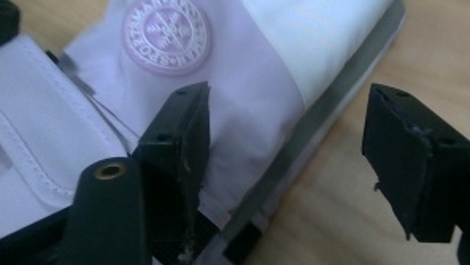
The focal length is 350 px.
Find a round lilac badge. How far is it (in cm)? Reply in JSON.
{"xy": [165, 32], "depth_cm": 11.5}
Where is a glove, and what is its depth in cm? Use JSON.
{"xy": [250, 8], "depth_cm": 12.8}
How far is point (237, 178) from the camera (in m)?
0.092
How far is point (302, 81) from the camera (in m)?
0.120
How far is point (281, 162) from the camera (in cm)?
15.7
